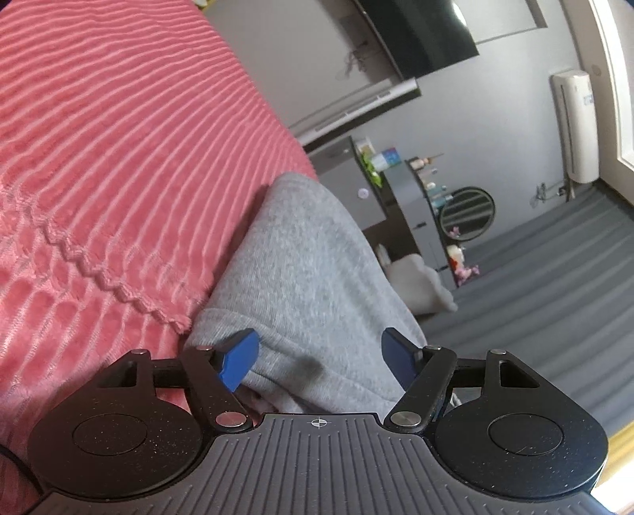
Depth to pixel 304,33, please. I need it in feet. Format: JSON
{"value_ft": 4.3}
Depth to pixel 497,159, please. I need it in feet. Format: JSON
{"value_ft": 5.4}
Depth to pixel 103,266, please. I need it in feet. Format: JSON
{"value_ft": 0.4}
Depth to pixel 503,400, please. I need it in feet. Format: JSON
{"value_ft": 0.2}
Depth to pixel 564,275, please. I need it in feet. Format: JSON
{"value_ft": 4.6}
